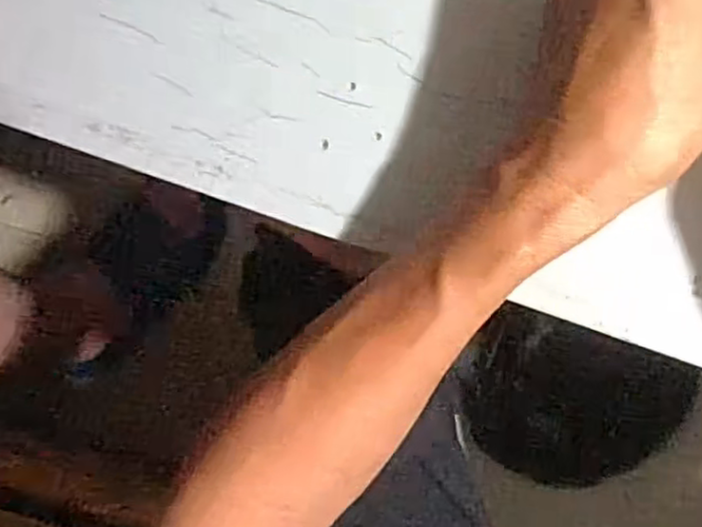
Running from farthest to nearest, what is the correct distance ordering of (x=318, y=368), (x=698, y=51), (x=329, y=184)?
(x=329, y=184)
(x=318, y=368)
(x=698, y=51)

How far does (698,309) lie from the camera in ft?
0.864

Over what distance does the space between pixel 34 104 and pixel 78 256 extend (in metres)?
0.565

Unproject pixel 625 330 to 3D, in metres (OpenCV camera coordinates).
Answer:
(0.115, 0.028, 0.273)

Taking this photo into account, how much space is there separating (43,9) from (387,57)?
0.477 feet

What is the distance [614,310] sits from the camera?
0.274 metres

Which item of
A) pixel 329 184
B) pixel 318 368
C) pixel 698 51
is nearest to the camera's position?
pixel 698 51

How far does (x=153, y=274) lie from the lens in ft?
2.932

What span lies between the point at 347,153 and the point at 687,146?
0.471ft

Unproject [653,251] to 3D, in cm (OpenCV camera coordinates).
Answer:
(12.5, -0.5, 26.7)

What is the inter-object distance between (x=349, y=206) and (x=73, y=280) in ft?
2.088

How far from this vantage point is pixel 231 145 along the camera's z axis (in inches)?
12.25

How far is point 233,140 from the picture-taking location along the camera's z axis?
1.021ft

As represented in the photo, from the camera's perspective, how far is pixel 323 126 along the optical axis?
301 millimetres

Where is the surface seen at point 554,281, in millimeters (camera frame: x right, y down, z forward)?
(86, 7, 280)

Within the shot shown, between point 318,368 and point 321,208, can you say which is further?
point 321,208

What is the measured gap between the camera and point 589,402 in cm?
74.4

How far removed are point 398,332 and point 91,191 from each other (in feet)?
2.305

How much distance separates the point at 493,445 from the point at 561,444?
0.254ft

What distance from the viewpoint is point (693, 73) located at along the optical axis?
0.641 ft

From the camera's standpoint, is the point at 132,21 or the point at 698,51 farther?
the point at 132,21

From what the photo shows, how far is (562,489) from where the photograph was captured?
74.2 cm

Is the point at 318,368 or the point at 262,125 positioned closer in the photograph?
the point at 318,368
